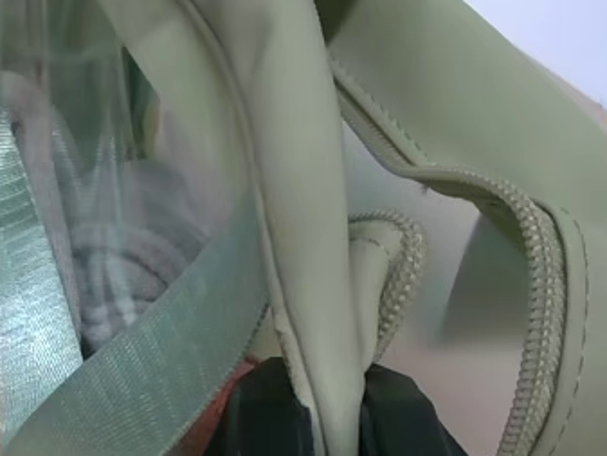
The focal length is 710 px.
Measured from the camera, the farther of pixel <422, 31> and pixel <285, 260> is pixel <422, 31>.
Measured from the camera, the farther of pixel <154, 359> and pixel <462, 51> is pixel <462, 51>.
Measured from the camera, the farther of pixel <449, 155> and pixel <373, 426> is pixel <449, 155>.
The segment joining pixel <449, 155> and pixel <263, 150> has a length of 4.0 centimetres.
Pixel <263, 150> sits 9.6 centimetres from the camera.
